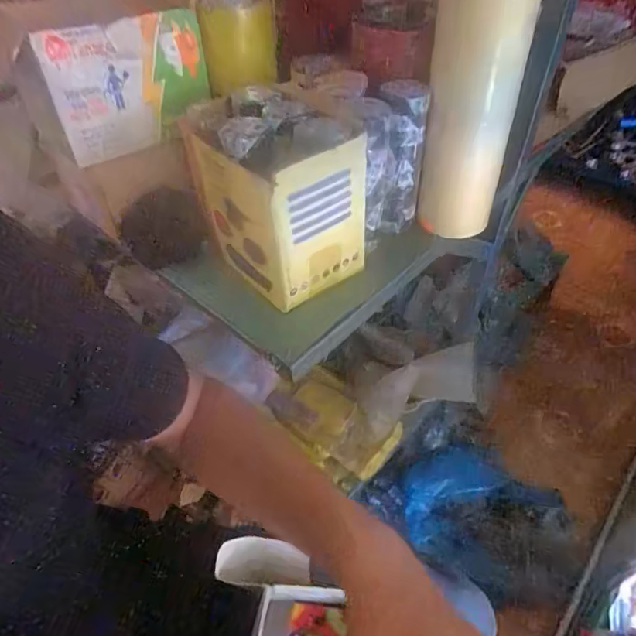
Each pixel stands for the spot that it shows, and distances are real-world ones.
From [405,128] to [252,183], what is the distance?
20.2 cm

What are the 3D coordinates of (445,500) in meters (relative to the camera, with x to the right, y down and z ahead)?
(0.282, 0.403, 1.039)

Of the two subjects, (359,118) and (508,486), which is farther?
(508,486)

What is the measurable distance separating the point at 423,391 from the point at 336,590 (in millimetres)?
554

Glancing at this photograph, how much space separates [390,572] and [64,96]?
0.553 m

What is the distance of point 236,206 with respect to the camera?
0.483 meters

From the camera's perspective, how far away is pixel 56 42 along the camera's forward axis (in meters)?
0.476

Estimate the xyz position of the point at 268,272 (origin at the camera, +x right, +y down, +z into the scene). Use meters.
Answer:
(-0.055, -0.050, 0.521)

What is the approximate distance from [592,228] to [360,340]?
121.9 centimetres

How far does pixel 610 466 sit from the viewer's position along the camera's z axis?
47.71 inches

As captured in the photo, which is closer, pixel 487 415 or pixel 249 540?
pixel 249 540

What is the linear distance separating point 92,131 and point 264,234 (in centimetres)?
24.6

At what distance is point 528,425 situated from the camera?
1.309 m

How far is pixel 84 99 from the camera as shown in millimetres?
517

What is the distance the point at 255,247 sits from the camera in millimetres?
508

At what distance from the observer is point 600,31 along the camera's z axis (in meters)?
0.763

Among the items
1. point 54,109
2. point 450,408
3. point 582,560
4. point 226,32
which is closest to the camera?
point 54,109

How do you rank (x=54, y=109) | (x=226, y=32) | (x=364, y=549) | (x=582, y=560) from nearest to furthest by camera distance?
(x=364, y=549), (x=54, y=109), (x=226, y=32), (x=582, y=560)

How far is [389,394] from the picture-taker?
95.9cm

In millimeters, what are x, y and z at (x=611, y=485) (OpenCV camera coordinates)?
(741, 423, 1184)

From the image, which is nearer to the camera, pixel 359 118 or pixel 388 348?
pixel 359 118

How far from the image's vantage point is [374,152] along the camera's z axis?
503mm

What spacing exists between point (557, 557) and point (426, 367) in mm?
502
